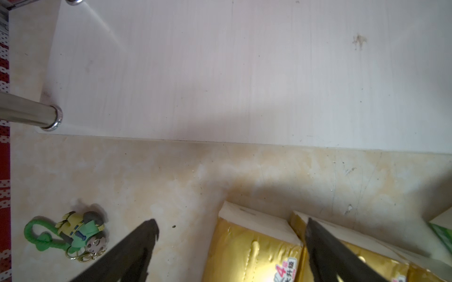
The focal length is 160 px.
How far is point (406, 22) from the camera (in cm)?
16.5
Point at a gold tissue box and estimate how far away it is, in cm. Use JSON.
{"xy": [256, 246], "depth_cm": 14.4}
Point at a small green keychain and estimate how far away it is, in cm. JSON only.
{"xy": [79, 229], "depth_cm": 21.7}
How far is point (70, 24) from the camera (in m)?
0.20
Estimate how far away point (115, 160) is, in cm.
24.5
